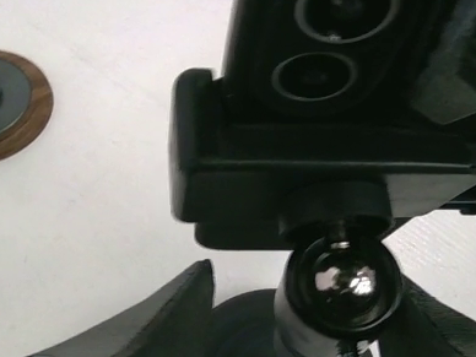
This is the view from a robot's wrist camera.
> Suppose two grippers wait at opposite side edges of the image. Which one, left or right, has the longer reach to the shiny ball joint seen at (x=342, y=276)?
left
> Going by the picture, should the shiny ball joint seen at (x=342, y=276) be shifted left or right to make it less off-centre?
left
> Suppose the wrist-camera picture is spun 180 degrees. Of the clamp cradle seen at (x=268, y=180) or the shiny ball joint seen at (x=342, y=276), which ends up closer to the image's bottom?
the clamp cradle
